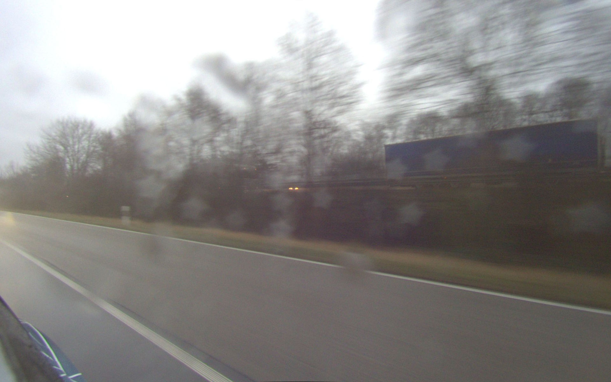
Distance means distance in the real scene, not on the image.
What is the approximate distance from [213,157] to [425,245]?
54.8 ft

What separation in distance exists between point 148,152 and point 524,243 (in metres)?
23.5

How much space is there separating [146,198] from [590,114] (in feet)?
75.6

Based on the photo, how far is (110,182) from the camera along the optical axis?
98.3ft

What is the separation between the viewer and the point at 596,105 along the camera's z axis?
7855mm

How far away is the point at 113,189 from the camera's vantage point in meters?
26.9

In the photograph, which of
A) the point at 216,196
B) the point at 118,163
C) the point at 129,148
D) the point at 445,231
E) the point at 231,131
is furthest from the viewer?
the point at 118,163

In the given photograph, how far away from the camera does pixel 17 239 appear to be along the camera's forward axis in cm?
1151

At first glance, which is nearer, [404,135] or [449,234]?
[449,234]

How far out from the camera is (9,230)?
15.1 metres

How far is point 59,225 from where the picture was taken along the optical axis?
57.3ft

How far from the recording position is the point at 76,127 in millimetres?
51572

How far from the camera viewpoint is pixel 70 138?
54.2m

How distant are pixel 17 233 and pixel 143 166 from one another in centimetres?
1073

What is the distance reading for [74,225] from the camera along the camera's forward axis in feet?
55.8

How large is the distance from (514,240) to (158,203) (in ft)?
65.5

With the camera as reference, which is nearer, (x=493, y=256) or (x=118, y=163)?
(x=493, y=256)

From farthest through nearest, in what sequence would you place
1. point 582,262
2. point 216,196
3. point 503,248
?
point 216,196
point 503,248
point 582,262

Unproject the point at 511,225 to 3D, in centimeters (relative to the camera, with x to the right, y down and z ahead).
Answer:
(578, 94, 871)

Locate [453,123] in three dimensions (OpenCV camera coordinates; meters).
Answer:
(4.67, -1.98, 9.70)

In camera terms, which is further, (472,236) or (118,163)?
(118,163)

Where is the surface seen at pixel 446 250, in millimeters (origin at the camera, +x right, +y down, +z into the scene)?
(4333, 1735, 9431)

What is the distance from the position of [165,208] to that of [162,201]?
80.6 inches
